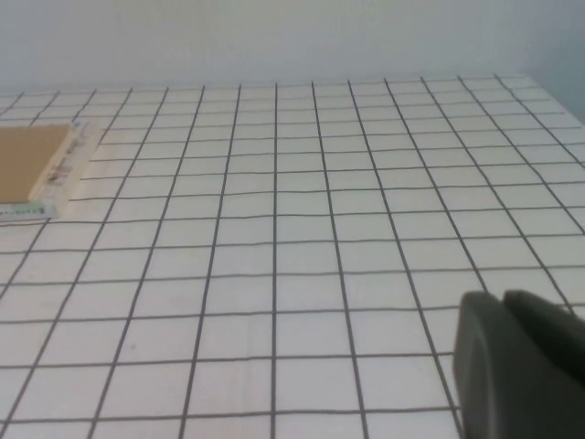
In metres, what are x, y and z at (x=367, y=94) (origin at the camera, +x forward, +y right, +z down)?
(0.697, 0.104, -0.165)

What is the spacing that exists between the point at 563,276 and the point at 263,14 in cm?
47.7

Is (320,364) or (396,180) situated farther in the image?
(396,180)

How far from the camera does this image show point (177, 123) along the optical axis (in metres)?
0.64

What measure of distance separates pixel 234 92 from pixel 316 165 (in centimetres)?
23.1

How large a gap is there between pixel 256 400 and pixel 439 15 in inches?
22.50

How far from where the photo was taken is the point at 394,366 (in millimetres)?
326

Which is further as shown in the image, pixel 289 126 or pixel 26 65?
pixel 26 65

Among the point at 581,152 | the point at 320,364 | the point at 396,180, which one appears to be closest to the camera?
the point at 320,364

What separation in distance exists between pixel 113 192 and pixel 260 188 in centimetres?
13.5

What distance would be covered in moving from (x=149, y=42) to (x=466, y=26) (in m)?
0.40

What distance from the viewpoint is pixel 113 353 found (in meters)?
0.34

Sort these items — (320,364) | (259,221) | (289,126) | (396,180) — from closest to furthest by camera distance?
(320,364)
(259,221)
(396,180)
(289,126)

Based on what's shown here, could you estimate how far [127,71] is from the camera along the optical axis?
72.7cm

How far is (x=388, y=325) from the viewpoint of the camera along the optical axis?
35.5 centimetres

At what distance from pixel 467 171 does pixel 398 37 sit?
270mm

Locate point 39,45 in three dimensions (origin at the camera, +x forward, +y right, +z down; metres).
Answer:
(0.703, -0.309, -0.228)

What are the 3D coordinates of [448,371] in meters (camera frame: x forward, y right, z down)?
(0.322, 0.094, 0.085)

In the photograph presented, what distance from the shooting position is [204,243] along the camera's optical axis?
1.430 feet

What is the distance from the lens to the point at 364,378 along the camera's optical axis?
0.32 meters

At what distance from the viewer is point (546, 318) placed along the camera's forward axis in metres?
0.10

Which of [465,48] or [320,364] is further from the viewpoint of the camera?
[465,48]

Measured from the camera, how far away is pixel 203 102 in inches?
27.20
